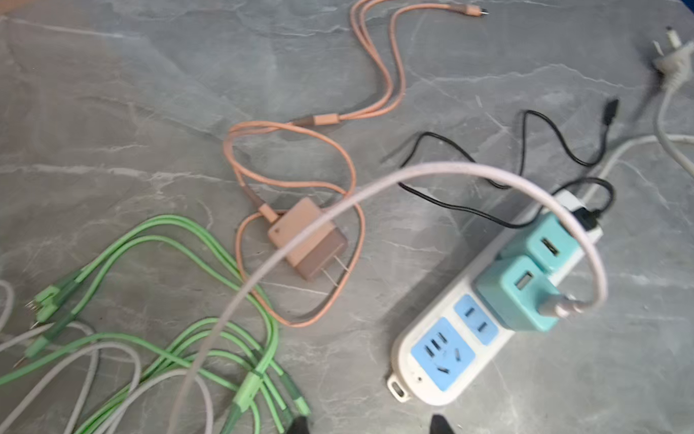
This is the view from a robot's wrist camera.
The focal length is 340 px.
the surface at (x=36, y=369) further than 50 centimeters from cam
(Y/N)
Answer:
N.
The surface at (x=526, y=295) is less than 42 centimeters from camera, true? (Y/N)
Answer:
Y.
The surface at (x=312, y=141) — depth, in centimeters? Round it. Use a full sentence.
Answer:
The depth of the surface at (x=312, y=141) is 30 centimeters.
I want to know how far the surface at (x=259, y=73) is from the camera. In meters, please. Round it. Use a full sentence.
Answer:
Measured from the camera, the surface at (x=259, y=73) is 0.32 meters away.
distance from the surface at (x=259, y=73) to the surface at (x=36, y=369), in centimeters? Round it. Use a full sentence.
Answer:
distance from the surface at (x=259, y=73) to the surface at (x=36, y=369) is roughly 27 centimeters
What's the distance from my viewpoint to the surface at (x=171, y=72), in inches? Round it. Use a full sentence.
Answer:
From the lens, the surface at (x=171, y=72) is about 12 inches away.
